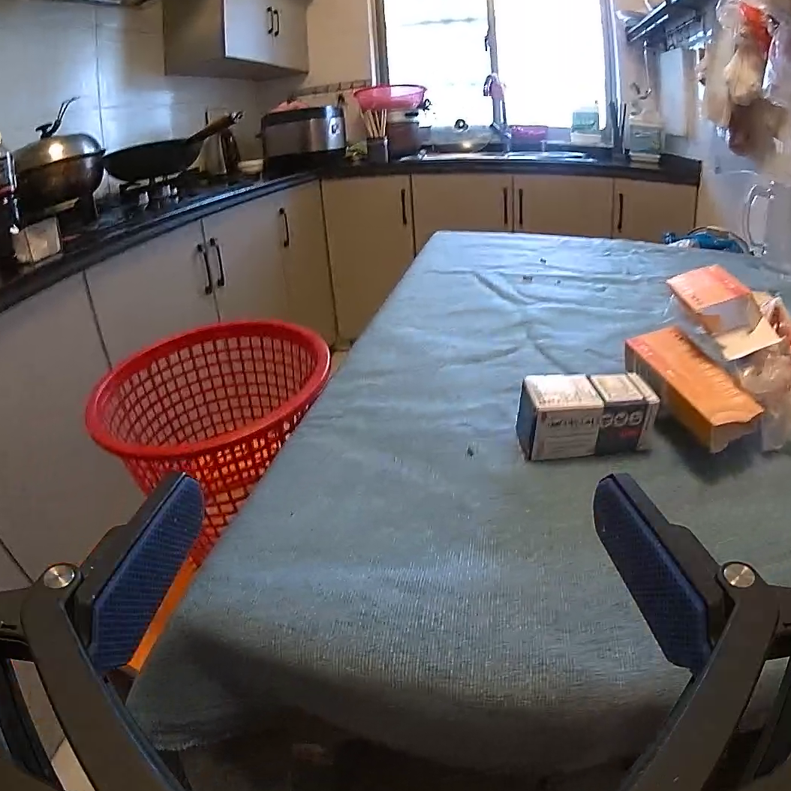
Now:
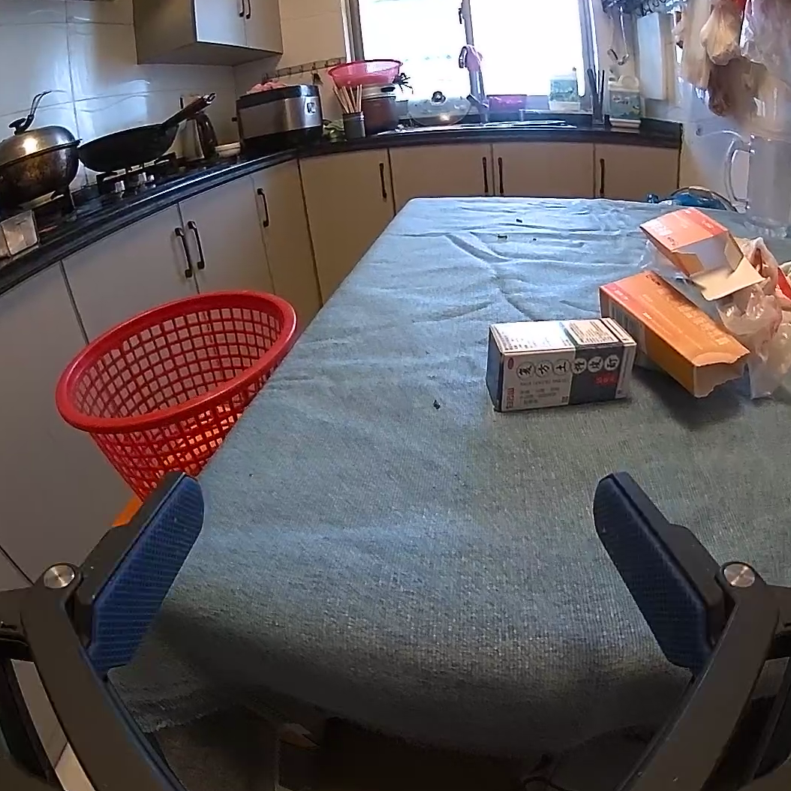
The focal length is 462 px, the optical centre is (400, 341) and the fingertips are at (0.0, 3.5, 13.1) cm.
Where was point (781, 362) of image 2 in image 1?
out of view
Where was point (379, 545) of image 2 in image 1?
[419, 585]
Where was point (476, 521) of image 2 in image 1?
[508, 565]
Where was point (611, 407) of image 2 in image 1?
[632, 458]
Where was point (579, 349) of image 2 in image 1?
[607, 405]
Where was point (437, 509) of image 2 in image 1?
[472, 553]
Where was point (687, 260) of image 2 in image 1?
[709, 320]
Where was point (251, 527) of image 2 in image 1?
[292, 564]
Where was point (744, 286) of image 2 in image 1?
[761, 347]
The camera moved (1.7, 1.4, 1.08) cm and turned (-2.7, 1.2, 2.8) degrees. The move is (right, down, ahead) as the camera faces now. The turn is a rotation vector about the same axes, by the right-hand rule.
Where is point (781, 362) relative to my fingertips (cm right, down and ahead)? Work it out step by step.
Match in image 1: out of view, so can't triangulate
Depth by eye ≈ 20.0 cm
Right of the camera ≈ 22.2 cm
Down from the camera ≈ 1.2 cm
Offset = (right, down, depth) − fingertips = (22.2, 1.2, 20.0) − (0.0, 3.5, 13.1) = (22.2, -2.3, 6.9) cm
Is that point where the fingertips would close? no
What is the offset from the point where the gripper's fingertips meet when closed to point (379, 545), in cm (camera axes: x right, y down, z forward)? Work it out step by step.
Match in image 1: (419, 585)
Lens distortion: too large to triangulate
Depth by eye ≈ 16.7 cm
Right of the camera ≈ -0.8 cm
Down from the camera ≈ 7.9 cm
Offset = (right, down, depth) − fingertips = (-0.8, 7.9, 16.7) − (0.0, 3.5, 13.1) = (-0.8, 4.4, 3.6) cm
Is that point where the fingertips would close? no
